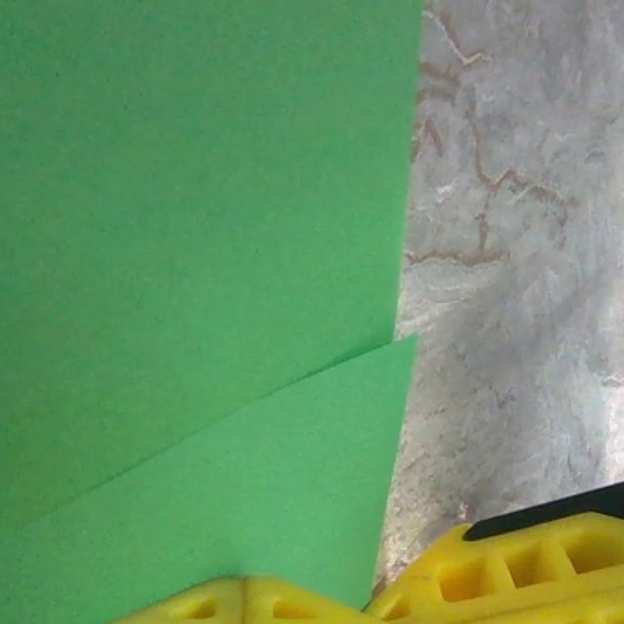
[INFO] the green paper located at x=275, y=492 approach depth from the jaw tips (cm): 1
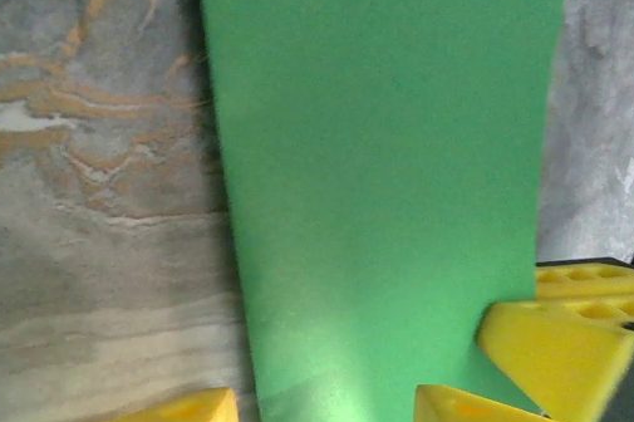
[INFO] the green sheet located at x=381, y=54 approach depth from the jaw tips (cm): 3
